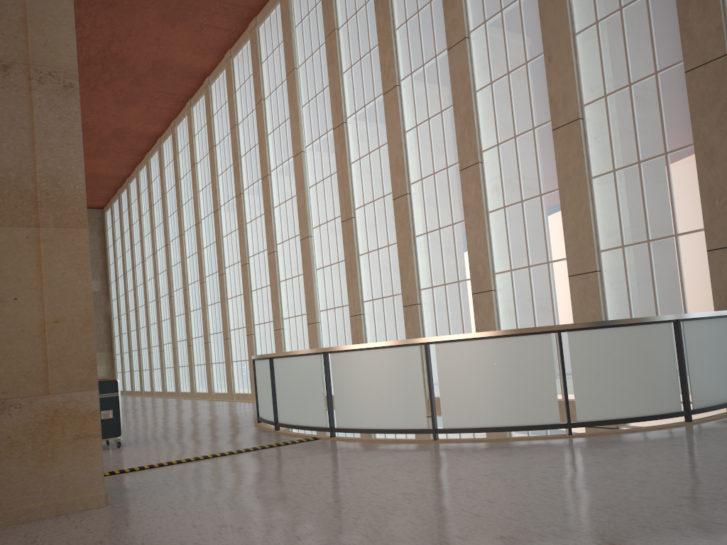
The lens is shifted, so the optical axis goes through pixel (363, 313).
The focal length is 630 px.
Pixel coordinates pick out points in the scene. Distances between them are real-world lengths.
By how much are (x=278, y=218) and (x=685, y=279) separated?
61.9ft

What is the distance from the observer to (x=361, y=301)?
22.4 metres

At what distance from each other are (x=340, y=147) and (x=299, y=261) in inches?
218

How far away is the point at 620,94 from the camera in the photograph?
1353 centimetres

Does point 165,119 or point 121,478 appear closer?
point 121,478

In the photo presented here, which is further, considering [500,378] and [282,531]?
[500,378]

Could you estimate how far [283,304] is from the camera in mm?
27960

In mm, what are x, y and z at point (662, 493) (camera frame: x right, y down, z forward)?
(2892, 1744, 6087)

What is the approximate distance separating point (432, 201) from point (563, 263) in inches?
207

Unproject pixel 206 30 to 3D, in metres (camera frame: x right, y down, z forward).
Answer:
(-7.37, -13.35, 29.58)

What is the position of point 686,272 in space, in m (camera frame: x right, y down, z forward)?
(6.41, -0.83, 12.48)

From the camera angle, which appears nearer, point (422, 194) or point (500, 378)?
point (500, 378)

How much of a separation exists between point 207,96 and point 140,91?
13.8ft

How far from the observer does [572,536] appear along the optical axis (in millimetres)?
5059

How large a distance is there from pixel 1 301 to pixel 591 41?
12.9 metres

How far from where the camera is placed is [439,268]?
1883 cm

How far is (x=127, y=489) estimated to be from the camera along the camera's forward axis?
884cm

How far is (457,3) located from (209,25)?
16.0m

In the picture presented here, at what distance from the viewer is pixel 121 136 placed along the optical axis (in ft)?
138

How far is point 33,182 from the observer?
307 inches

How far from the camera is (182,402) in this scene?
2945 cm

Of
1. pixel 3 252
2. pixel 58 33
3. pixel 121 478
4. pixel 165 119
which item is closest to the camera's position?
pixel 3 252

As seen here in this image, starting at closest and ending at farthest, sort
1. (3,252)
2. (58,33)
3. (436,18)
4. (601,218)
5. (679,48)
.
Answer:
(3,252) < (58,33) < (679,48) < (601,218) < (436,18)
